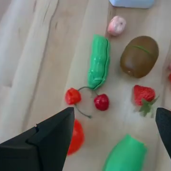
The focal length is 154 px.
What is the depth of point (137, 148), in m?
0.201
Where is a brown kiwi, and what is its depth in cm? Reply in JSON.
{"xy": [139, 56], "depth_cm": 22.1}
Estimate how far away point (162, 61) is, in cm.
26.4
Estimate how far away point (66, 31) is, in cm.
27.0
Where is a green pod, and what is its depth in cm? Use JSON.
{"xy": [98, 61], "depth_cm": 23.6}
